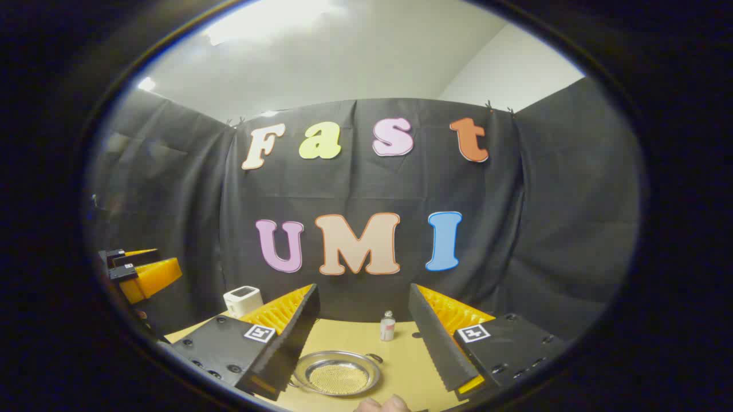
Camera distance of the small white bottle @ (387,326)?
59.8 cm
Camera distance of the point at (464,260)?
73.3 cm
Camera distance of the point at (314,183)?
83.0 cm
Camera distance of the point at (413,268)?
76.1 cm
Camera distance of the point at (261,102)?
156.2 cm
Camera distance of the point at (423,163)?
78.3 cm
